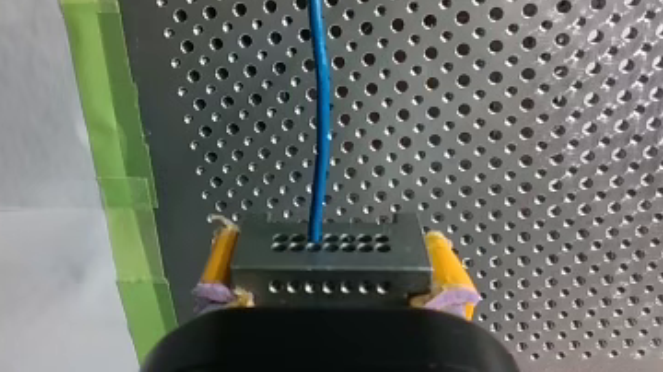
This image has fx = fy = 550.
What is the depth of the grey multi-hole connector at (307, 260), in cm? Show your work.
True size ≈ 4.0 cm
Endpoints: (232, 262), (427, 259)
Size in pixels = √((427 − 232)² + (262 − 259)²) = 195 px
Depth = focal length × true size / size in pixels = 550 × 4.0 / 195 = 11.3 cm
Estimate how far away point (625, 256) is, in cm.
40.2
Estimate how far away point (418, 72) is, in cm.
36.7
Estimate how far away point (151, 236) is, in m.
0.436
